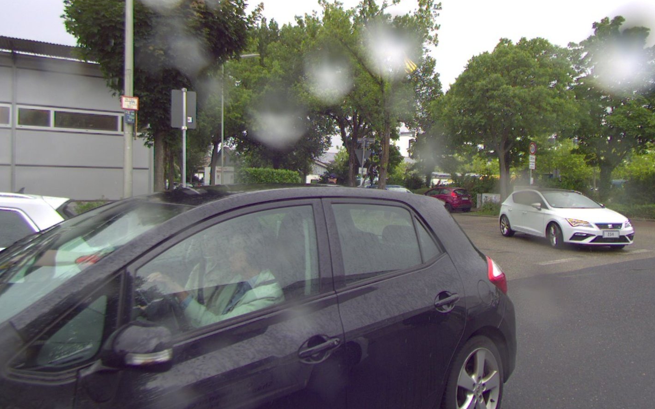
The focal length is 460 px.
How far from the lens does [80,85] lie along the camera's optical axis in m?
13.6

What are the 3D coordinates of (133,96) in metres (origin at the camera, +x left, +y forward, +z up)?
(3.74, 8.65, 2.01)

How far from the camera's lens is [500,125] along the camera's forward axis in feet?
77.3

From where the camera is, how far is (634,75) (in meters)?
22.5

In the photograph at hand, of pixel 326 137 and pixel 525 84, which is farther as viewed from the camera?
pixel 326 137

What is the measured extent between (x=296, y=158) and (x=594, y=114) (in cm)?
3071

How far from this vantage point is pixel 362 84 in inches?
661

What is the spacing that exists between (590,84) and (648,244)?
55.9 ft

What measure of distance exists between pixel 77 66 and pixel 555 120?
20.5 metres

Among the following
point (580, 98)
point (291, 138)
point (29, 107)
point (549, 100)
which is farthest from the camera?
point (291, 138)

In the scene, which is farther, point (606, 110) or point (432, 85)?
point (432, 85)

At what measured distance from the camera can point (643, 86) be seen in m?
22.7

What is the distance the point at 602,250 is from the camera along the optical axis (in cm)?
1052

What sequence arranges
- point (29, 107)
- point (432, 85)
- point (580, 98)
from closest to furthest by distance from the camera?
point (29, 107) → point (580, 98) → point (432, 85)

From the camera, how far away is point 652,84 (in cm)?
2353

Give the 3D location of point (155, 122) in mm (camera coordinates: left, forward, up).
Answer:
(3556, 9316, 1634)

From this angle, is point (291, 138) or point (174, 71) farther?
point (291, 138)

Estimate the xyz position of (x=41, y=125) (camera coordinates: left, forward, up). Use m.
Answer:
(8.43, 13.21, 2.24)

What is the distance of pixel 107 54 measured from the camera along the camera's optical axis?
326 inches

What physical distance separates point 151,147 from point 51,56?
6.19m

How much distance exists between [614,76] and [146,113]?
24.2 m

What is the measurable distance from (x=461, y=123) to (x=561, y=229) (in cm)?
1148

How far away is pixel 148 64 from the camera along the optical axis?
8.50 m
